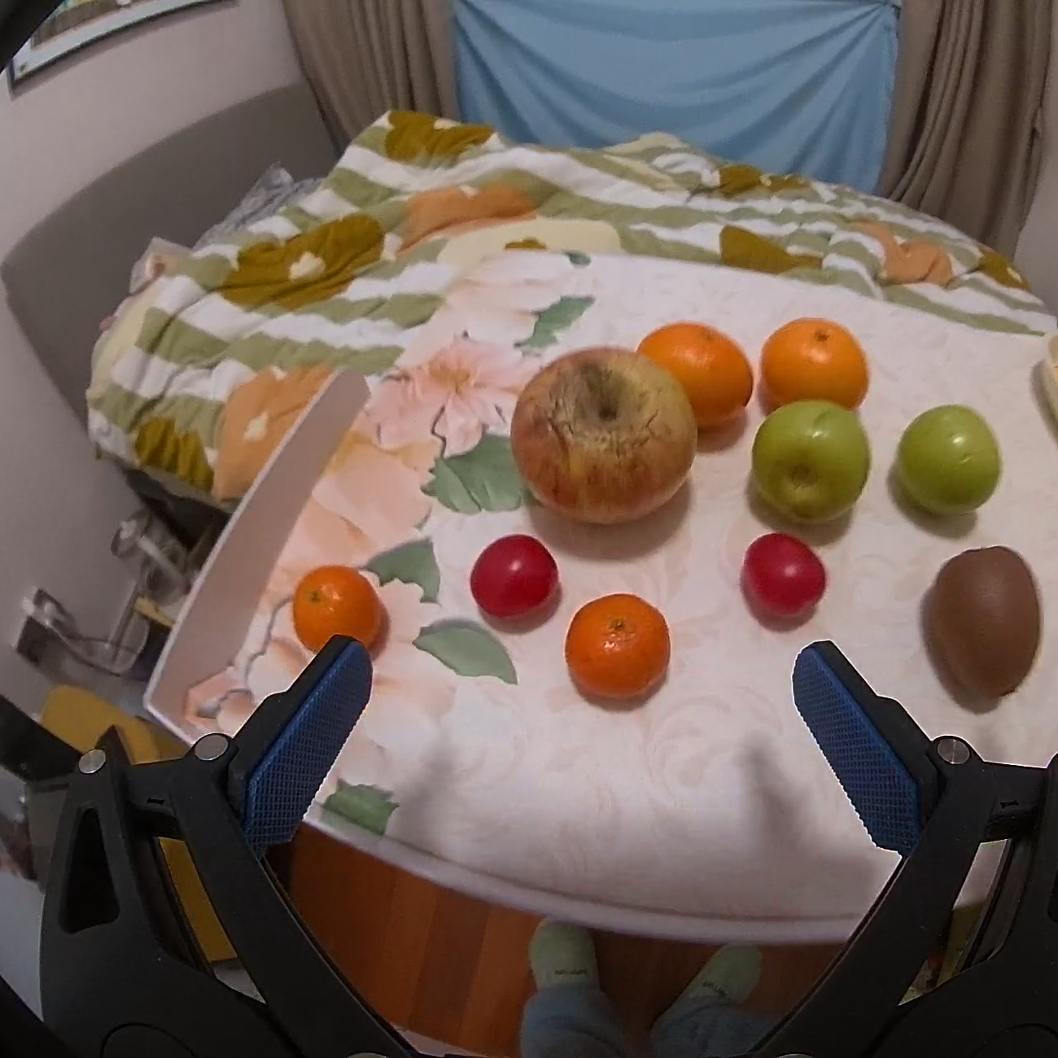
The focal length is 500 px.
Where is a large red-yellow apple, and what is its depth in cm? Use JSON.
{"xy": [603, 434], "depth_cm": 17.5}
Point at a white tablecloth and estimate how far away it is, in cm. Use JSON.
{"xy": [630, 774], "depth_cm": 15.2}
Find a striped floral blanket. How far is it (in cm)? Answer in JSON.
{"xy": [426, 237], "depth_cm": 77.1}
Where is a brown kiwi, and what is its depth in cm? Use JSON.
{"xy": [985, 633], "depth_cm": 14.0}
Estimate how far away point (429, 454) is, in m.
0.244
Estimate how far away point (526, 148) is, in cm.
78.4
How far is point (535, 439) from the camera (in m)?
0.178
